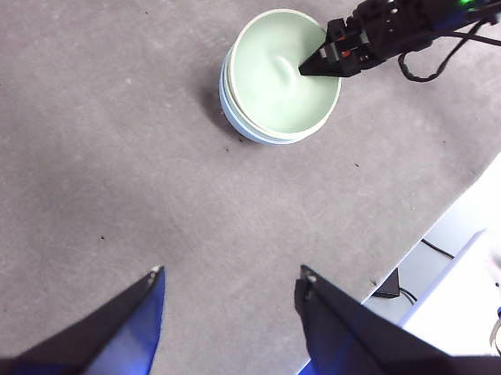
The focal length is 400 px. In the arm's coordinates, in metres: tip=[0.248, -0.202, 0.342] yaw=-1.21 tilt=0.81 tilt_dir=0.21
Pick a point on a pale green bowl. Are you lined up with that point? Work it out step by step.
Pale green bowl: pixel (289, 105)
Spot straight below the gripper: (183, 356)
Gap right in the image ≈ 0.120 m
Gap up in the image ≈ 0.302 m
Image right, in the arm's axes = (cos(yaw), sin(yaw)) = (cos(-1.21), sin(-1.21)) = (0.353, -0.936)
Image up, in the arm's axes = (-sin(yaw), cos(yaw)) = (0.936, 0.353)
Move = gap right * image right + gap up * image up = 0.120 * (0.353, -0.936) + 0.302 * (0.936, 0.353) = (0.325, -0.006) m
Target = tip + move = (0.248, -0.202) + (0.325, -0.006) = (0.573, -0.208) m
Distance to move = sqrt(0.325^2 + (-0.006)^2) = 0.325 m
Lined up (within 0.02 m)? 0.325 >= 0.02, so no
